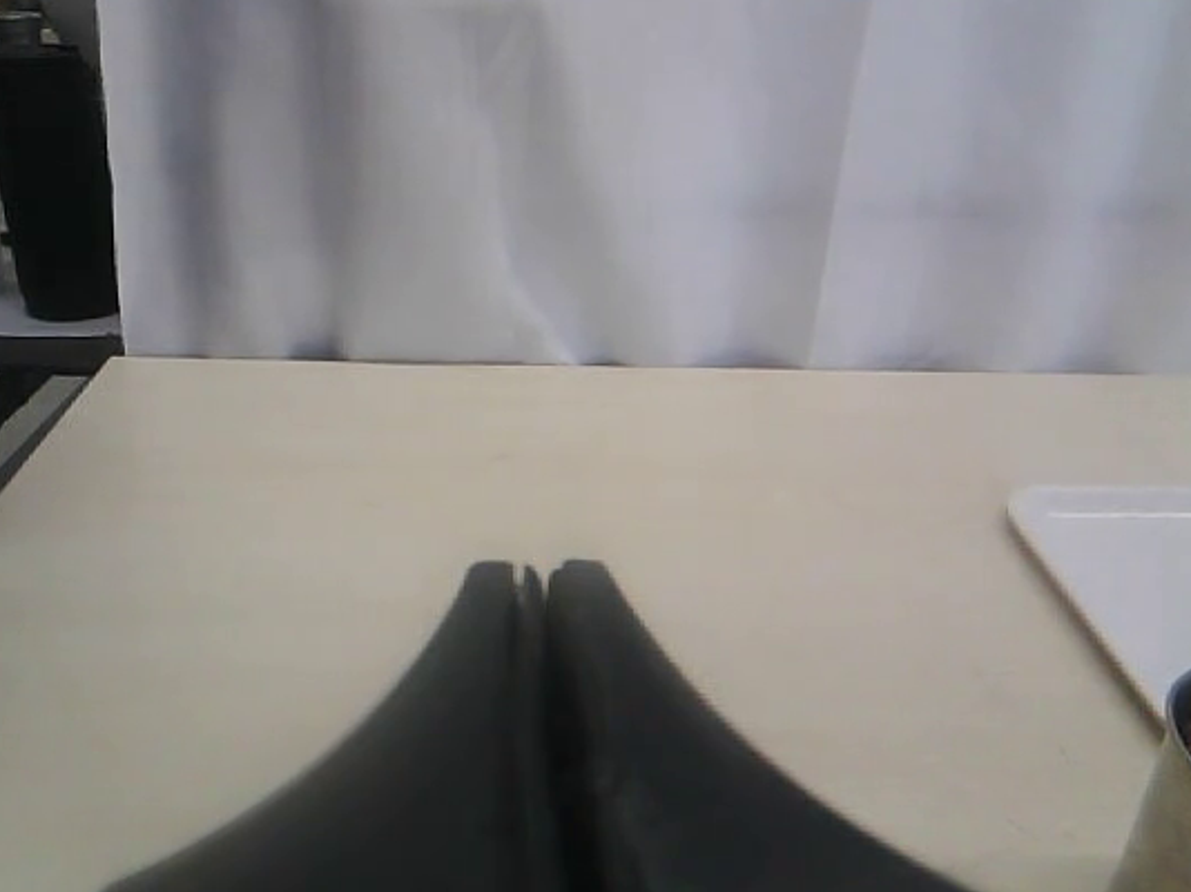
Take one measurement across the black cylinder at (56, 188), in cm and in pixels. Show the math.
Actual size ≈ 19.9 cm
Endpoints: (32, 45), (78, 320)
Size in pixels = √((78 - 32)² + (320 - 45)²) = 279 px
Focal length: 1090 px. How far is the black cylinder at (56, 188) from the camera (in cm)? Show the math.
Depth = focal length · actual size / size in pixels = 1090 · 19.9 / 279 = 77.7 cm
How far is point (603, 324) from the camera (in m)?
0.685
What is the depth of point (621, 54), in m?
0.604
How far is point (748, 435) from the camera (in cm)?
63.0
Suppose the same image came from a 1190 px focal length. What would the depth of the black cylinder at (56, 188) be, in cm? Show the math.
Depth = focal length · actual size / size in pixels = 1190 · 19.9 / 279 = 84.9 cm
